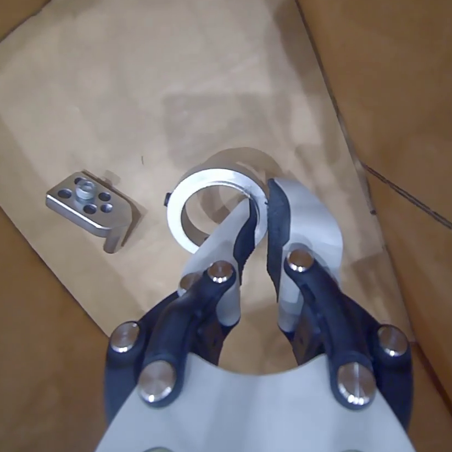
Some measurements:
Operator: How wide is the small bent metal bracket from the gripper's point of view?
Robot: 2.6 cm
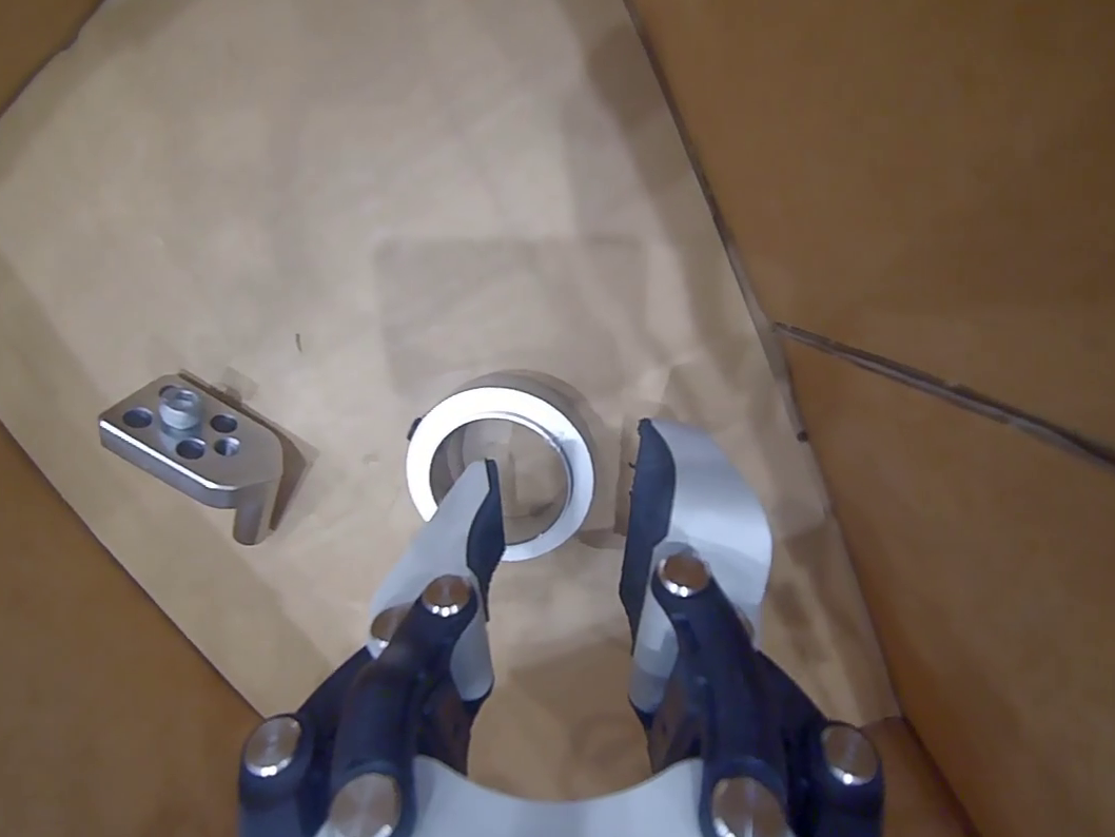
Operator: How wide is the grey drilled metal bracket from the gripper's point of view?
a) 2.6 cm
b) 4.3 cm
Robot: a
